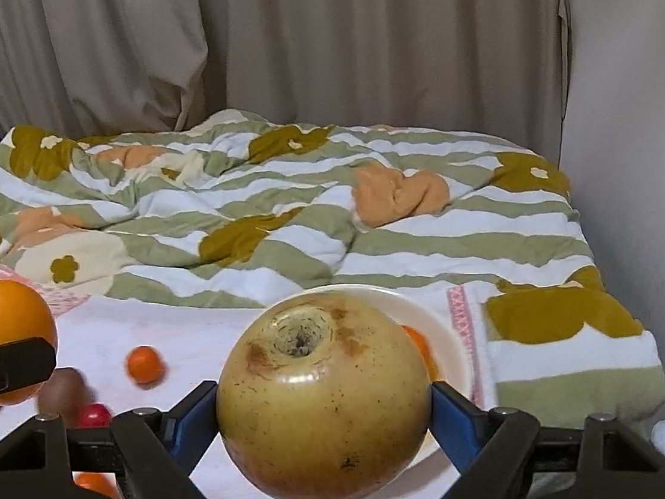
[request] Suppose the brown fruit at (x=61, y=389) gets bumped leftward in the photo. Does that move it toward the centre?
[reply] no
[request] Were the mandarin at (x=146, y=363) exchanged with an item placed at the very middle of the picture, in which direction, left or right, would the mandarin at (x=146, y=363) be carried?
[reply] right
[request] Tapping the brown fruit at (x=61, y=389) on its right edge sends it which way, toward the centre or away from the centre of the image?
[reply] away from the centre
